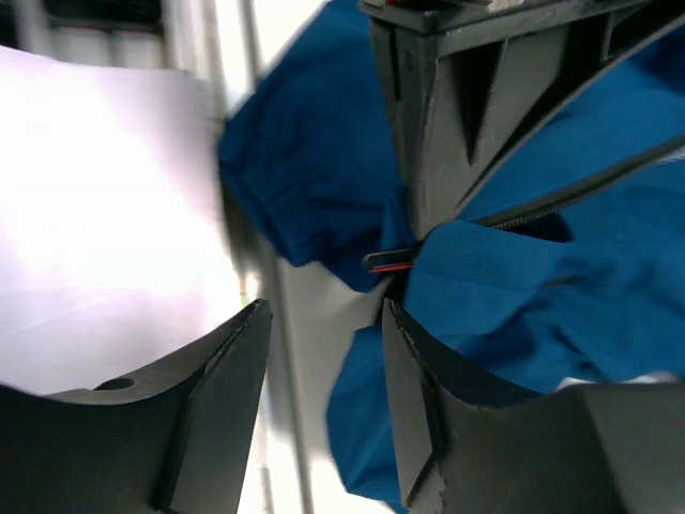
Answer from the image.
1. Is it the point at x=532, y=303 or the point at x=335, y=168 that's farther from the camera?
point at x=532, y=303
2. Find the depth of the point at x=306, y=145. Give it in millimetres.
244
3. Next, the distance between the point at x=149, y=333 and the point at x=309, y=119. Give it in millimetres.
161
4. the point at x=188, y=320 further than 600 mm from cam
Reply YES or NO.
NO
